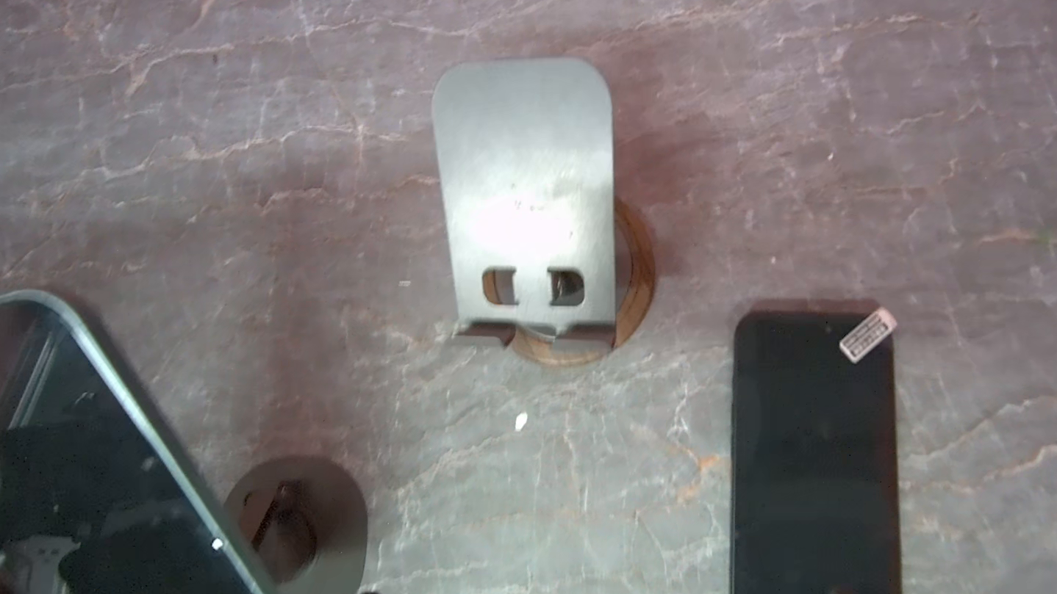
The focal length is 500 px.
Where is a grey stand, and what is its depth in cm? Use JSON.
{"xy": [522, 204], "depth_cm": 19.5}
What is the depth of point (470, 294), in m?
0.210
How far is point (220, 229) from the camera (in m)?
0.294
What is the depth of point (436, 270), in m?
0.273
